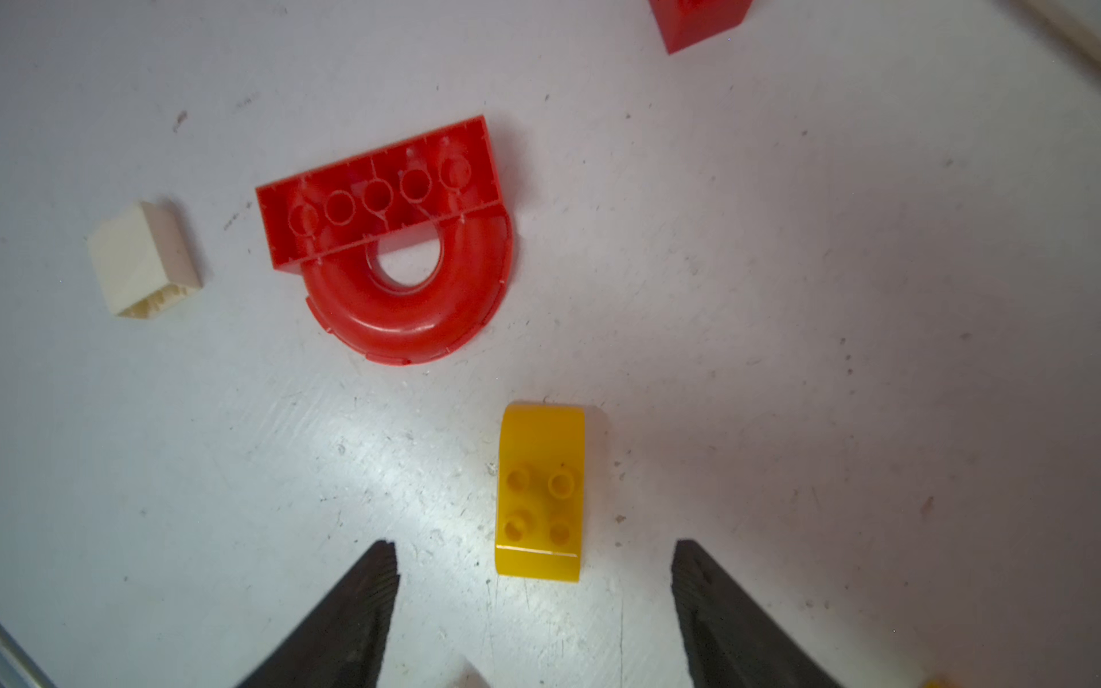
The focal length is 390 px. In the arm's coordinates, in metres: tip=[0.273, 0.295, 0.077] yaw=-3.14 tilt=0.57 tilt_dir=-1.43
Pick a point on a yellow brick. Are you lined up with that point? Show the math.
Yellow brick: pixel (539, 495)
Spot straight below the gripper: (545, 504)
Gap right in the image ≈ -0.002 m
Gap up in the image ≈ 0.003 m
Image right, in the arm's axes = (cos(yaw), sin(yaw)) = (cos(-3.14), sin(-3.14)) = (-1.000, -0.002)
Image up, in the arm's axes = (-sin(yaw), cos(yaw)) = (0.002, -1.000)
Move = gap right × image right + gap up × image up = -0.002 × (-1.000, -0.002) + 0.003 × (0.002, -1.000) = (0.002, -0.003) m
New position = tip + move = (0.273, 0.295) + (0.002, -0.003) = (0.275, 0.292) m
Distance to move = √(0.002² + (-0.003)²) = 0.004 m
Lined up (within 0.02 m)? 0.004 < 0.02, so yes
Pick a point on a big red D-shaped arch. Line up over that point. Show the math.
Big red D-shaped arch: pixel (387, 238)
Spot straight below the gripper: (545, 504)
Gap right in the image ≈ -0.064 m
Gap up in the image ≈ 0.095 m
Image right, in the arm's axes = (cos(yaw), sin(yaw)) = (cos(-3.14), sin(-3.14)) = (-1.000, -0.002)
Image up, in the arm's axes = (-sin(yaw), cos(yaw)) = (0.002, -1.000)
Move = gap right × image right + gap up × image up = -0.064 × (-1.000, -0.002) + 0.095 × (0.002, -1.000) = (0.064, -0.095) m
New position = tip + move = (0.273, 0.295) + (0.064, -0.095) = (0.337, 0.200) m
Distance to move = √(0.064² + (-0.095)²) = 0.115 m
Lined up before the move (within 0.02 m)? 0.115 ≥ 0.02, so no
